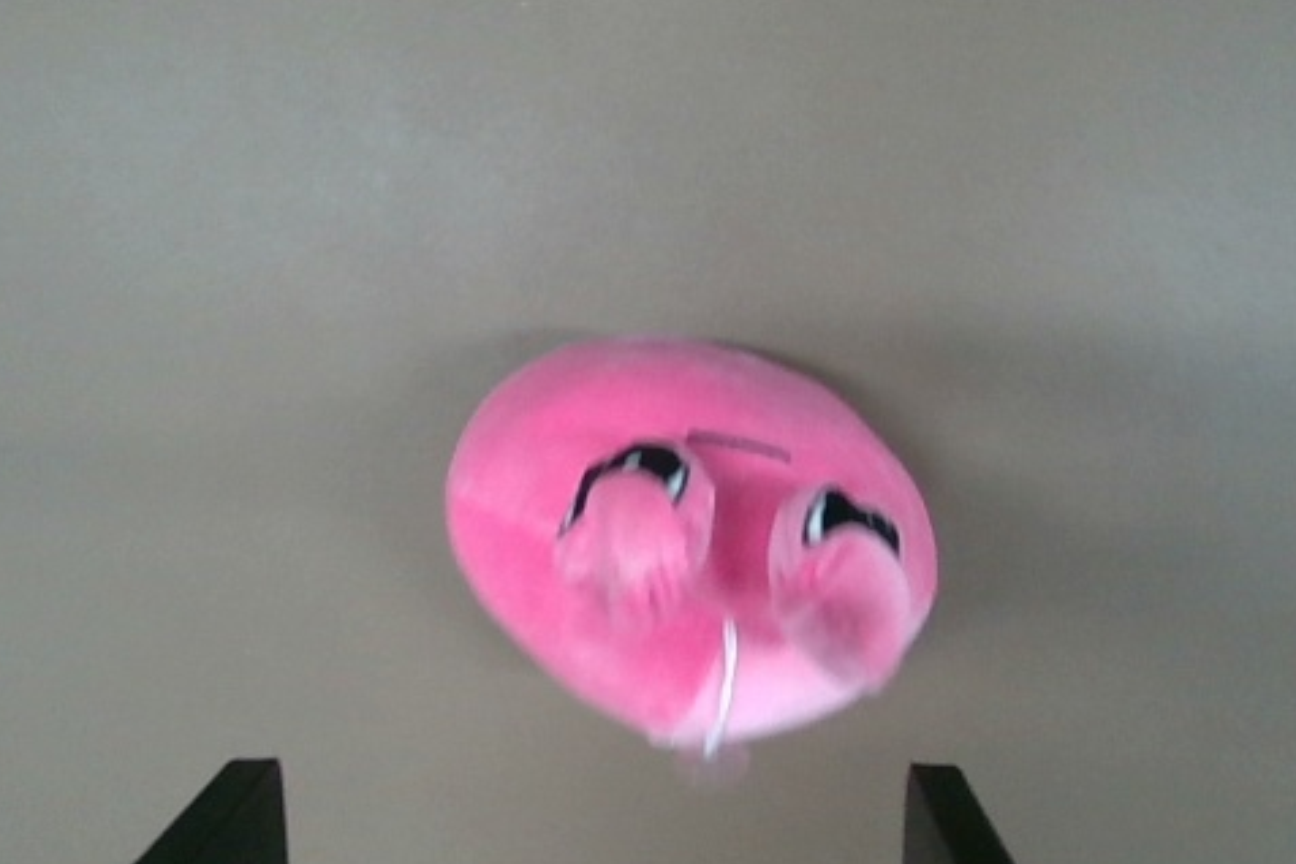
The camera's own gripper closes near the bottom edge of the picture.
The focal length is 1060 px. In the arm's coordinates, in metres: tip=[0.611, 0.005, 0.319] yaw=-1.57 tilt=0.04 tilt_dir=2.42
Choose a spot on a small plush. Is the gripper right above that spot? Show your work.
Small plush: at (680, 523)
Where the gripper would land: (637, 591)
Offset right in the image ≈ 0.012 m
Offset up in the image ≈ 0.019 m
Image right, in the arm's axes = (cos(yaw), sin(yaw)) = (cos(-1.57), sin(-1.57)) = (0.001, -1.000)
Image up, in the arm's axes = (-sin(yaw), cos(yaw)) = (1.000, 0.001)
Move = offset right * image right + offset up * image up = 0.012 * (0.001, -1.000) + 0.019 * (1.000, 0.001) = (0.019, -0.012) m
Goal = tip + move = (0.611, 0.005) + (0.019, -0.012) = (0.630, -0.007) m
Distance to move = sqrt(0.019^2 + (-0.012)^2) = 0.022 m
Lined up (within 0.02 m)? 0.022 >= 0.02, so no
